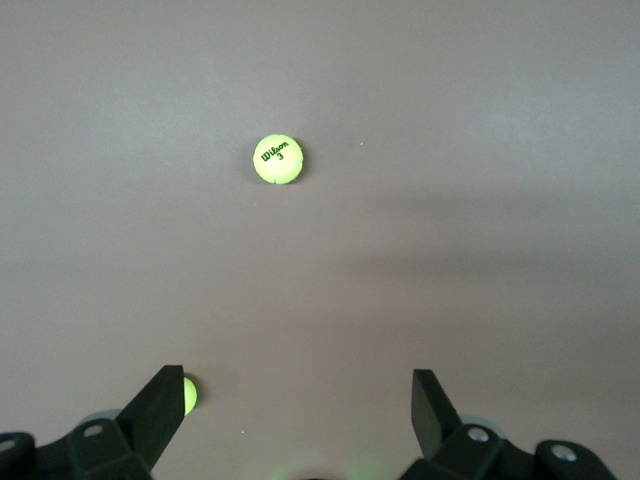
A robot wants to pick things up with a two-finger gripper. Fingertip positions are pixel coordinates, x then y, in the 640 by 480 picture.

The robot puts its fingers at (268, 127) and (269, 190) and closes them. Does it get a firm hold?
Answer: Yes

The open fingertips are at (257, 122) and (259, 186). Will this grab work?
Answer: No

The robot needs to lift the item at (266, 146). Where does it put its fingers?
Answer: [[279, 128], [280, 190]]

